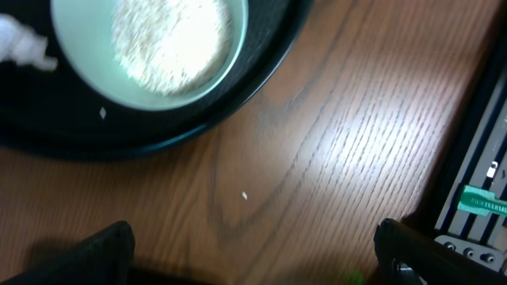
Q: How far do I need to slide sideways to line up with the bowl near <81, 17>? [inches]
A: left by 4.6
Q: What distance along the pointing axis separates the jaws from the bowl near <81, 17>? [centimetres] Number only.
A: 12.2
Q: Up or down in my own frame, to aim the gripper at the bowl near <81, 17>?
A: up
